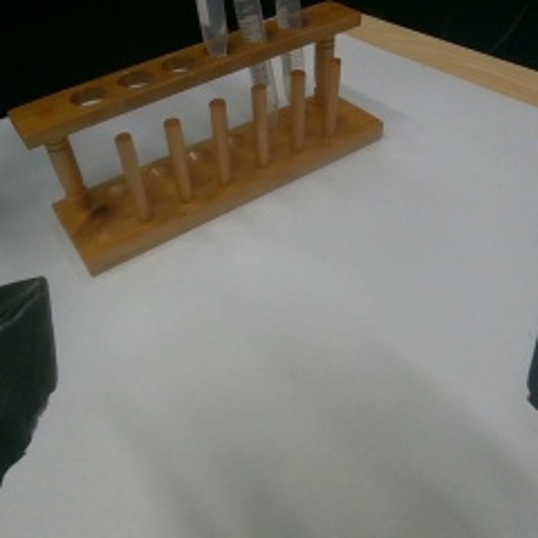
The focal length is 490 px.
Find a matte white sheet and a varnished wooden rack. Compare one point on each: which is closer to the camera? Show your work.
Matte white sheet: at (290, 397), depth ≈ 23.4 cm
Varnished wooden rack: at (124, 216), depth ≈ 31.3 cm
Comparison: 23.4 < 31.3
Answer: matte white sheet
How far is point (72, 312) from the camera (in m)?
0.281
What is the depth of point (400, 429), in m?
0.219
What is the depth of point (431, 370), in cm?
23.7
